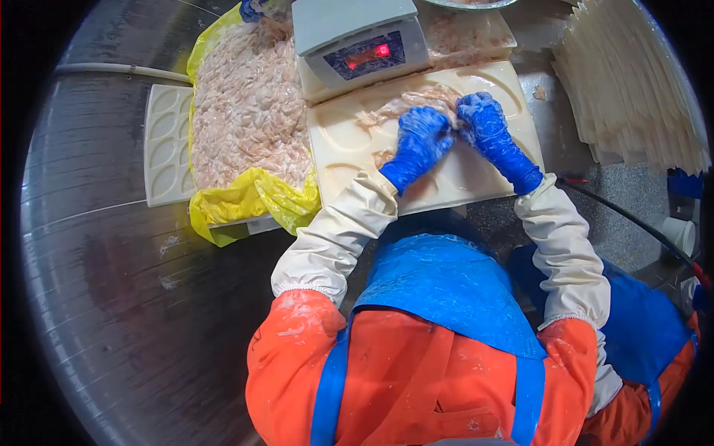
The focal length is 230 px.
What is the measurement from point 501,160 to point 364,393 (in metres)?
0.350

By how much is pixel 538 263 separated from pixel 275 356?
0.407 metres

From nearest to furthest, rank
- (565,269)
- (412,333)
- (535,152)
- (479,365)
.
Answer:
(479,365)
(412,333)
(565,269)
(535,152)

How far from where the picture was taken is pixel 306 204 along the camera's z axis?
20.41 inches

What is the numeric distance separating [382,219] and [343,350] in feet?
0.704

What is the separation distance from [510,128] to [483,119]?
11.1 cm

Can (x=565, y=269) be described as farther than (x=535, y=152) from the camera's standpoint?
No

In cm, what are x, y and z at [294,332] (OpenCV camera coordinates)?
(-8.4, 12.0, 22.4)

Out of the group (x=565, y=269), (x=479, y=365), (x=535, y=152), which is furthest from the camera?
(x=535, y=152)

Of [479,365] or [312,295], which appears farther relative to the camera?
[312,295]

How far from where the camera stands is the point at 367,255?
0.720 metres

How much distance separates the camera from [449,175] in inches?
16.85

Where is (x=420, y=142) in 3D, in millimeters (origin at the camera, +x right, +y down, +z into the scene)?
(82, -134, 350)

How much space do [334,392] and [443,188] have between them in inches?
15.38

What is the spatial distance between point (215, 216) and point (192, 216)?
0.335 feet

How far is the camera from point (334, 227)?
0.361 m

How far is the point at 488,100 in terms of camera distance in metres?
0.314

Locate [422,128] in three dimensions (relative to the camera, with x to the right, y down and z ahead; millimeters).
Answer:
(88, -161, 350)

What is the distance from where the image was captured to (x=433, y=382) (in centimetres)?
14.4

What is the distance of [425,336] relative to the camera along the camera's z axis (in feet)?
0.684

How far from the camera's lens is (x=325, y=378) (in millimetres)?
185

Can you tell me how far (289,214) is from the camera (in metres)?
0.554
